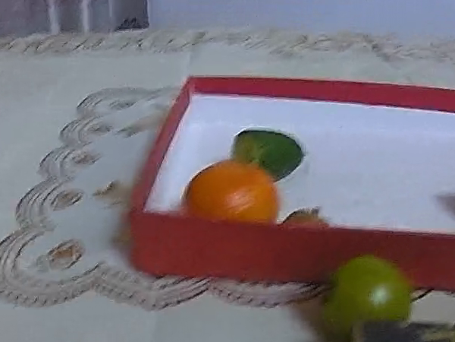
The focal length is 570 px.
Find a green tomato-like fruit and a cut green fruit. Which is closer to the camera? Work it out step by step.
Green tomato-like fruit: at (371, 287), depth ≈ 20.9 cm
Cut green fruit: at (278, 153), depth ≈ 31.4 cm
Compare the depths: 20.9 < 31.4
Closer to the camera: green tomato-like fruit
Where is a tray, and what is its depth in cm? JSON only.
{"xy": [392, 153], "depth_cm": 36.7}
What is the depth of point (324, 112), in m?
0.395
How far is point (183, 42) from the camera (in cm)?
59.0
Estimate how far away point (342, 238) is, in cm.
23.2
